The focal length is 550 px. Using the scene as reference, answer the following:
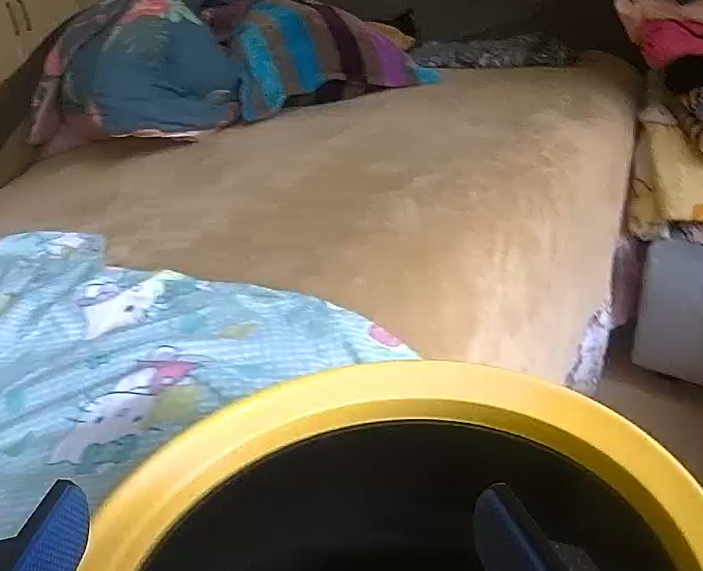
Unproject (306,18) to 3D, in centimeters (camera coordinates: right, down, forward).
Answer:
(-8.2, -58.0, 107.4)

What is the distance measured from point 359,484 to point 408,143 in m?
0.574

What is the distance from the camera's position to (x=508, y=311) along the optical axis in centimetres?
48.1

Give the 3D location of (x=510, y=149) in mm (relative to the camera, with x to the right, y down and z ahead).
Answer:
(198, -170, 641)

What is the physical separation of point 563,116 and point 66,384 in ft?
2.388

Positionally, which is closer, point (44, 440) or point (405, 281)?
point (44, 440)

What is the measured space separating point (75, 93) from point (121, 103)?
45.0 centimetres

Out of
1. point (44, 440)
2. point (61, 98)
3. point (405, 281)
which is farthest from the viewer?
point (61, 98)

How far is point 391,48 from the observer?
1.069 meters

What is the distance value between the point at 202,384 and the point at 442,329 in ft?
0.630

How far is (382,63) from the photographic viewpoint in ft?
3.451

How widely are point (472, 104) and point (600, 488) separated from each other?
0.771 meters

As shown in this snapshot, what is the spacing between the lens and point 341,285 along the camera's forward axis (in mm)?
436

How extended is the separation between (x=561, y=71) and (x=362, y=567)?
3.453ft

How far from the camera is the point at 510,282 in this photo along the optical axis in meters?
0.491

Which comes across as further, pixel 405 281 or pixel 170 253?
pixel 170 253

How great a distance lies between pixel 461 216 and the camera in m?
0.513

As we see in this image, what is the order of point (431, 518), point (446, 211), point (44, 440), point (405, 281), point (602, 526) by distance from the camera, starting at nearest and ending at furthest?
1. point (602, 526)
2. point (431, 518)
3. point (44, 440)
4. point (405, 281)
5. point (446, 211)

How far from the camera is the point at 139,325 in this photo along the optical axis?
39.7cm

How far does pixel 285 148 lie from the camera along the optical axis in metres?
0.837

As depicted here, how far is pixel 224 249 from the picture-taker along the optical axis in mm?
551

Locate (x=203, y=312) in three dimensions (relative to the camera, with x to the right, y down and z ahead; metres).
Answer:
(-0.112, 0.020, 0.401)

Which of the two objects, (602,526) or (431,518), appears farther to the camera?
(431,518)
